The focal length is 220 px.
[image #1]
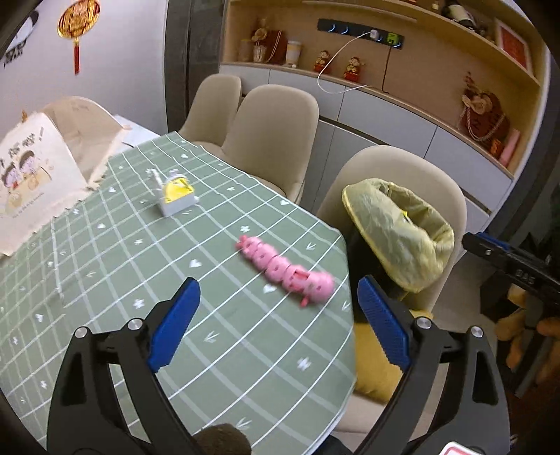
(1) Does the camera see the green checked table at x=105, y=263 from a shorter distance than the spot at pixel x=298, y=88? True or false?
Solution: True.
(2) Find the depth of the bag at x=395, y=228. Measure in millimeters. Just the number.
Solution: 272
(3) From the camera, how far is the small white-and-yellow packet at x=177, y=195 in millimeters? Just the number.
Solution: 335
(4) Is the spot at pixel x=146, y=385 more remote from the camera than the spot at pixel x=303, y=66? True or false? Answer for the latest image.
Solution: False.
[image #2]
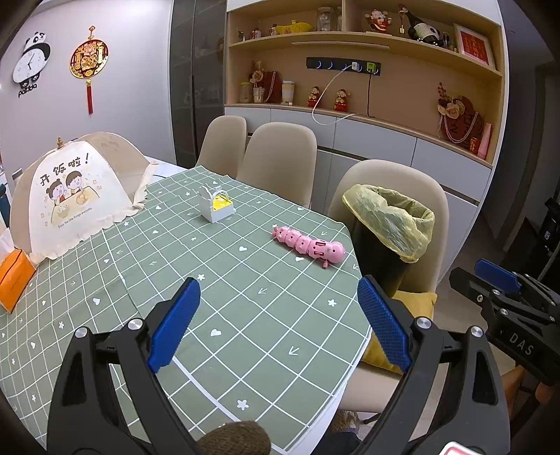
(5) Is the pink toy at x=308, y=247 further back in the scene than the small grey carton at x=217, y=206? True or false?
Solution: False.
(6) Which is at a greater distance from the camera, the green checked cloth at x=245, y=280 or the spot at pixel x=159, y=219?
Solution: spot at pixel x=159, y=219
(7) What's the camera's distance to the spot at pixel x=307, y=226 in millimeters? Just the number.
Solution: 472
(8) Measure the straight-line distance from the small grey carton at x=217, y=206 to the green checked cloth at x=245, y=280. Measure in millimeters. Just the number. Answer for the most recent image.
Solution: 203
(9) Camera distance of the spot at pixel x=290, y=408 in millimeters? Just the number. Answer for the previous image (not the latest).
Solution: 164
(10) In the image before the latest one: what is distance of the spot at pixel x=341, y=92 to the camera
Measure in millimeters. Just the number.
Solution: 773
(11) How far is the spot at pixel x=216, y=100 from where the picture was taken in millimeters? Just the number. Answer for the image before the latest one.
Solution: 1062
